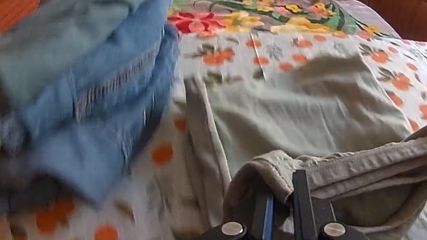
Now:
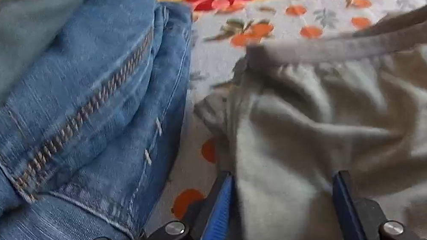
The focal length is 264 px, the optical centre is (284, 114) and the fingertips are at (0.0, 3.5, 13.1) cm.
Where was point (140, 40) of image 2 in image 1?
[154, 46]
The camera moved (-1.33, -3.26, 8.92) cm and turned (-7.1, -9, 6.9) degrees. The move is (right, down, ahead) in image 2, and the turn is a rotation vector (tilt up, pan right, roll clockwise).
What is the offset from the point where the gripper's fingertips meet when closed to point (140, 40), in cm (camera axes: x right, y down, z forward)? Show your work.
In image 1: (154, 46)
Lens distortion: too large to triangulate
Estimated depth ≈ 11.3 cm
Right of the camera ≈ -7.1 cm
Down from the camera ≈ -3.7 cm
Offset = (right, down, depth) - fingertips = (-7.1, -3.7, 11.3) - (0.0, 3.5, 13.1) = (-7.1, -7.2, -1.8) cm
Between the fingers? no
